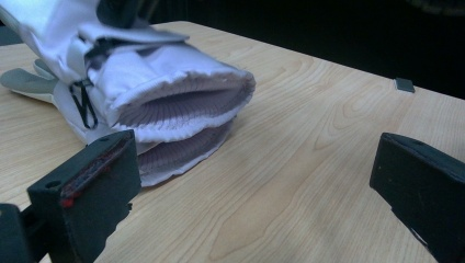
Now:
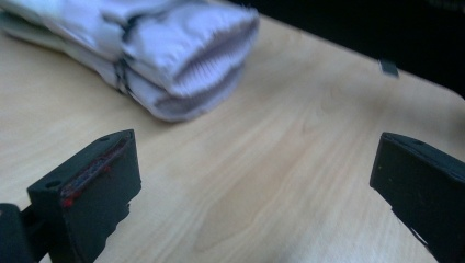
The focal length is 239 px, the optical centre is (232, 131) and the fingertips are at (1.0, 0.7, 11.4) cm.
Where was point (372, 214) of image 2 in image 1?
[386, 227]
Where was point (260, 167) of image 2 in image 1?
[272, 183]
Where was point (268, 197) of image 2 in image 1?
[279, 211]
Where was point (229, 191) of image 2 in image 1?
[242, 205]
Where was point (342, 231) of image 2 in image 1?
[355, 244]
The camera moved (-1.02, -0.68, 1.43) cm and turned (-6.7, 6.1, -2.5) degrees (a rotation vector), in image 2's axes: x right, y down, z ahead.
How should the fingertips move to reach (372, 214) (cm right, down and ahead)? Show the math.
Match in image 1: (386, 227)
Lens distortion: small
Corrected for the turn = (386, 227) rotated by (6.7, -6.1, 2.5) degrees = (344, 197)
Parallax in x = 344 − 372 = -28 px
Pixels from centre = 344 − 232 = 112 px
Depth = (focal length × move right − pixels from centre × move ahead) / parallax = (239 × (-1.02) − 112 × 1.43) / (-28) = (-243.78 − 160.16) / (-28) = -403.94 / (-28) = 14.4 cm
Right of the camera = (x − centre x) × depth / focal length = (372 − 232) × 14.4 / 239 = 8.4 cm
Down from the camera = (y − centre y) × depth / focal length = (214 − 131) × 14.4 / 239 = 5.0 cm
Offset = (right, down, depth) − fingertips = (8.4, 5.0, 14.4) − (1.0, 0.7, 11.4) = (7.4, 4.3, 3.0) cm
If I closed now, would that point be between the fingertips? no
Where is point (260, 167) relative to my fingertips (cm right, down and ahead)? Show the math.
Match in image 1: (272, 183)
Lens distortion: small
Corrected for the turn = (272, 183) rotated by (6.7, -6.1, 2.5) degrees = (244, 155)
Parallax in x = 244 − 260 = -16 px
Pixels from centre = 244 − 232 = 12 px
Depth = (focal length × move right − pixels from centre × move ahead) / parallax = (239 × (-1.02) − 12 × 1.43) / (-16) = (-243.78 − 17.16) / (-16) = -260.94 / (-16) = 16.3 cm
Right of the camera = (x − centre x) × depth / focal length = (260 − 232) × 16.3 / 239 = 1.9 cm
Down from the camera = (y − centre y) × depth / focal length = (167 − 131) × 16.3 / 239 = 2.5 cm
Offset = (right, down, depth) − fingertips = (1.9, 2.5, 16.3) − (1.0, 0.7, 11.4) = (0.9, 1.8, 4.9) cm
If I closed now, would that point be between the fingertips? no
